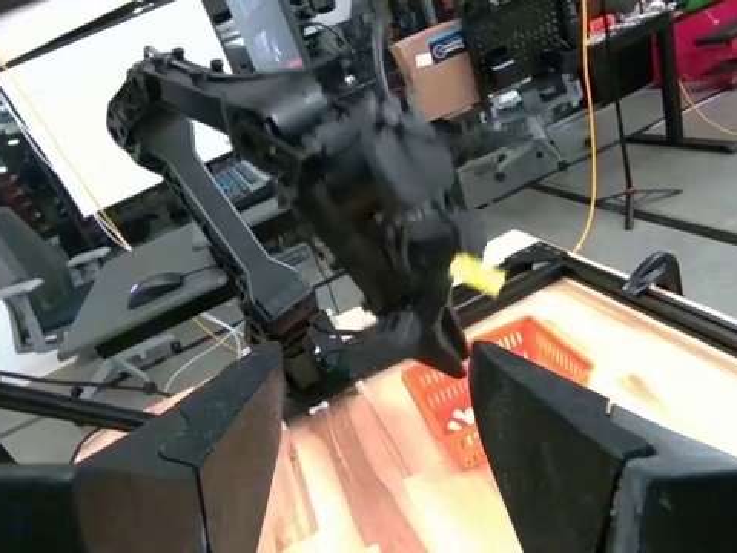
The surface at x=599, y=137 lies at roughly 329.1 cm from the camera.
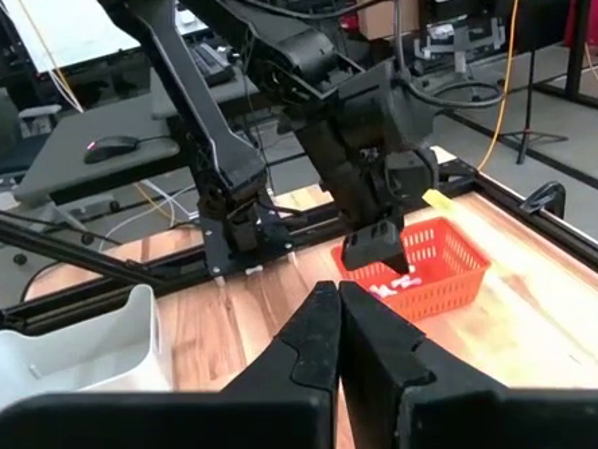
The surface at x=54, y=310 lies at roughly 62.5 cm from the camera.
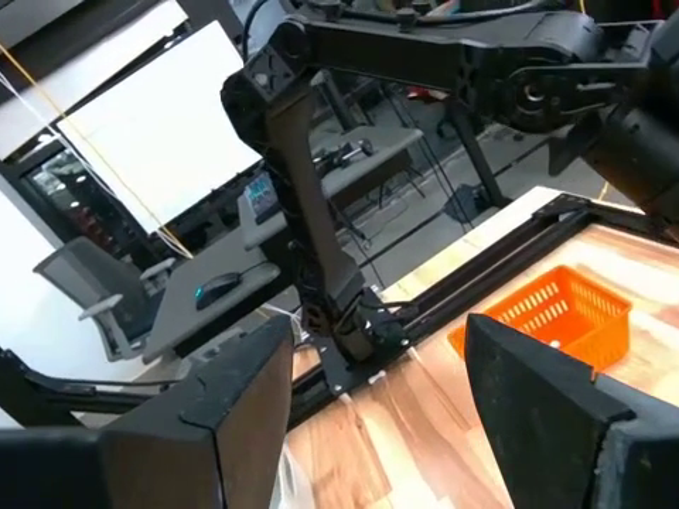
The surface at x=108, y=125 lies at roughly 283.1 cm from the camera.
